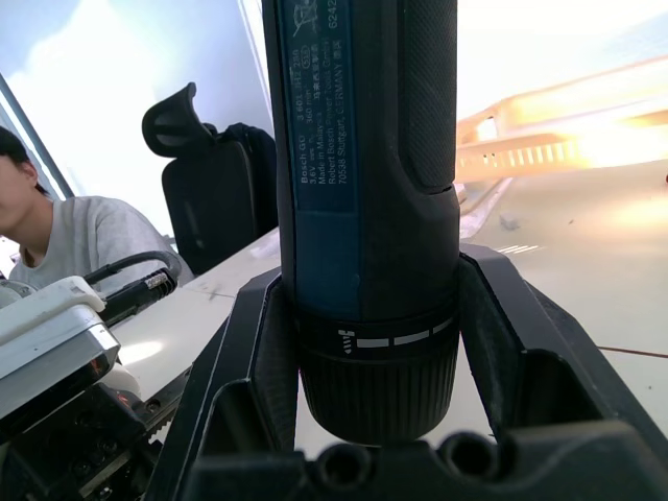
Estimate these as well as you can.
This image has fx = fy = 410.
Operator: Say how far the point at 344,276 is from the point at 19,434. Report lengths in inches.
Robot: 5.1 inches
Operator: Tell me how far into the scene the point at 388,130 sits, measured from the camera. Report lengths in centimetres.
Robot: 6.5 centimetres
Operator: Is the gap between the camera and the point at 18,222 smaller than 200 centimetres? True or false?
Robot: true
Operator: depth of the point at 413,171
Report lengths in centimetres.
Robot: 6.9 centimetres
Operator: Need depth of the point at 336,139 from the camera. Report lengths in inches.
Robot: 2.6 inches
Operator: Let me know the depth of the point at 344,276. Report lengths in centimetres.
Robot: 7.3 centimetres
